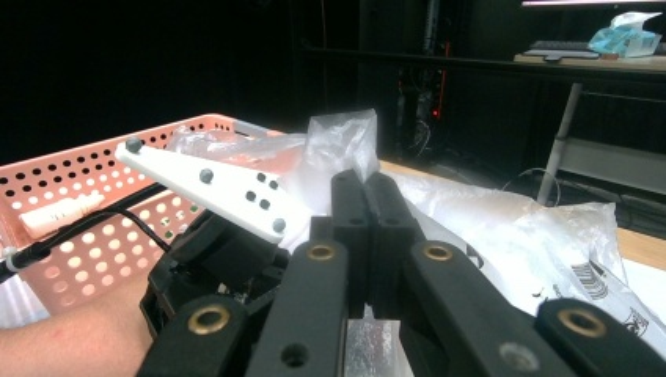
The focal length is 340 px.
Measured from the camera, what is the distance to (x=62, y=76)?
2.803 ft

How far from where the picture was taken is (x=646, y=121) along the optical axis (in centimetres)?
127.1

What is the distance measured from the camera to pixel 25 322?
286 mm

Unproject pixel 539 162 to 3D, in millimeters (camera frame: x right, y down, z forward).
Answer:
(950, -118, 1558)

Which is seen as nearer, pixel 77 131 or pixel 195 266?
pixel 195 266

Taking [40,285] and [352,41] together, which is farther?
[352,41]

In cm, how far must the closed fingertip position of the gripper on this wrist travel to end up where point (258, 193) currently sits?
6.4

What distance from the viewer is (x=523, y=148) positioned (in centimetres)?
160.7

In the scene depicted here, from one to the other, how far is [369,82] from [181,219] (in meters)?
1.409

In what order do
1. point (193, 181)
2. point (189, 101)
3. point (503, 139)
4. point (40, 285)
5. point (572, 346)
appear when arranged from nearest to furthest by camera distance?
point (572, 346)
point (193, 181)
point (40, 285)
point (189, 101)
point (503, 139)

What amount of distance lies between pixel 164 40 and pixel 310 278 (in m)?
1.187

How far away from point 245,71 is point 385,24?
2.342ft

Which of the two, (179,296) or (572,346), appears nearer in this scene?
(572,346)

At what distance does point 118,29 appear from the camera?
93.0cm

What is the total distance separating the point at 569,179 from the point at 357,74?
41.14 inches

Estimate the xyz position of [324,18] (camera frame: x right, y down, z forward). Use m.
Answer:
(-0.034, -0.714, 1.426)

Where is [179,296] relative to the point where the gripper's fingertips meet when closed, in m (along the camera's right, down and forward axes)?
(-0.078, 0.043, 0.043)

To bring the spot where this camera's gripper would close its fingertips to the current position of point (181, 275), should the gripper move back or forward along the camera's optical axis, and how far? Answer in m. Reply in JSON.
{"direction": "forward", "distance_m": 0.046}

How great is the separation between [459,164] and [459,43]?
25.83 inches

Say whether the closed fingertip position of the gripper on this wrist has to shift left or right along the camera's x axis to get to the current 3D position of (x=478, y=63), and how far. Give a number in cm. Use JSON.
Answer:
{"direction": "right", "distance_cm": 40.8}

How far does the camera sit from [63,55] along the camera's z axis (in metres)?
0.850

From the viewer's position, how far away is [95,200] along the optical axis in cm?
43.3

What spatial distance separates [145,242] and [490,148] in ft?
5.796

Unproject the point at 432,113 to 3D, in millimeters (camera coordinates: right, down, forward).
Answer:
(567, -421, 1930)

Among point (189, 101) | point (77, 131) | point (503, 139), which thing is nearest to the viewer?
point (77, 131)

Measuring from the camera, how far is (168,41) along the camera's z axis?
1042 mm

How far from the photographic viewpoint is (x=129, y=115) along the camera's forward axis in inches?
39.23
